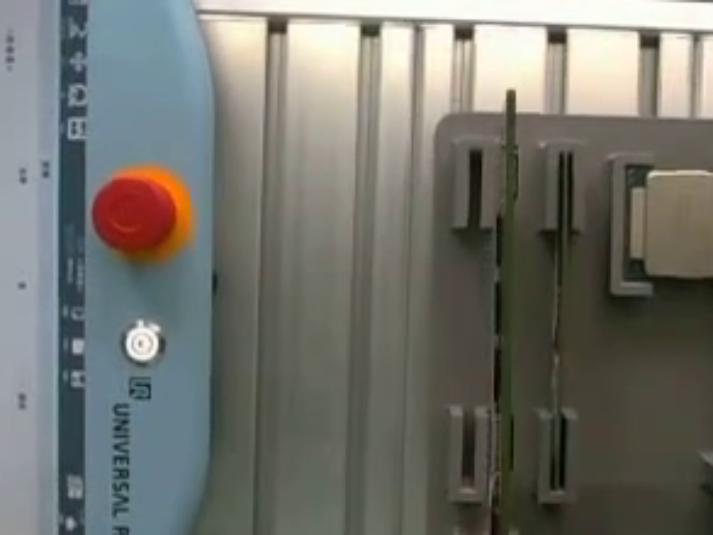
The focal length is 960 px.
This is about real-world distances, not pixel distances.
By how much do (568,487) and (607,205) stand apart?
11.8 centimetres

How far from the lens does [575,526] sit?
0.395 m

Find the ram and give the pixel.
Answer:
(509,344)

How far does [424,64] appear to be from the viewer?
413mm

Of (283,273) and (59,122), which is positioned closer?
(59,122)

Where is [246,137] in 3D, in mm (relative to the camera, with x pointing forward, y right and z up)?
(418, -46, 55)

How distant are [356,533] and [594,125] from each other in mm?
202

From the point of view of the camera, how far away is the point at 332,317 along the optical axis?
0.414 metres

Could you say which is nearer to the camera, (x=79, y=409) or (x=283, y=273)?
(x=79, y=409)

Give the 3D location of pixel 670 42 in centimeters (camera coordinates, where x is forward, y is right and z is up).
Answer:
(40.4, 13.5, 9.7)

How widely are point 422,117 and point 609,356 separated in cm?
12.9

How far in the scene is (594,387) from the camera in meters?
0.396

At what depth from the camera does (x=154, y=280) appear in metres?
0.382

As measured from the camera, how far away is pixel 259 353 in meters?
0.416

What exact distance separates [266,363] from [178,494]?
0.067 m

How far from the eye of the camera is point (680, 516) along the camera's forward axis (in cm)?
39.2

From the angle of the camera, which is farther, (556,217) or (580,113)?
(580,113)

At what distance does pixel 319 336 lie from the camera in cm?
41.5
